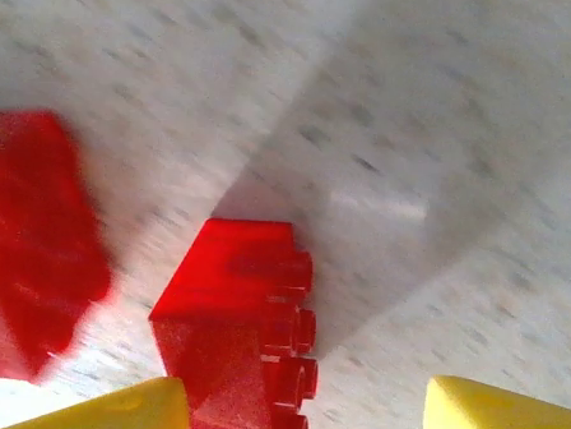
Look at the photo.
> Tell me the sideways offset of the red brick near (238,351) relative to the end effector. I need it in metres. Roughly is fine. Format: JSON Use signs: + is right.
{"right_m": -0.01}
